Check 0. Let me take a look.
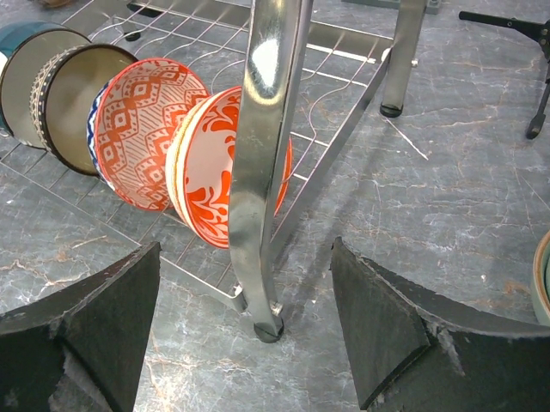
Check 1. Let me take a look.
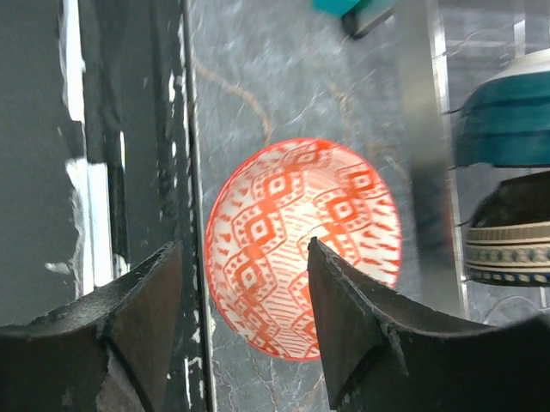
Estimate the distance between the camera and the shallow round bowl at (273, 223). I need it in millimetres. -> 234mm.
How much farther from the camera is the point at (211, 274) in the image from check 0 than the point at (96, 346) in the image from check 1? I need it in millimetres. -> 254mm.
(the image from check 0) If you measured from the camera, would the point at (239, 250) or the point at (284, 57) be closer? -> The point at (284, 57).
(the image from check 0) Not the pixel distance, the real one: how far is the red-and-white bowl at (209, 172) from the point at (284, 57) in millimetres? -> 121mm.
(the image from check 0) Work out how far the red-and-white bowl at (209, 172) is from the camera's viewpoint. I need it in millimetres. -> 234mm.
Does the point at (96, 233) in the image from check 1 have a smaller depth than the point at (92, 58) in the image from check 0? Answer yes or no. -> Yes.
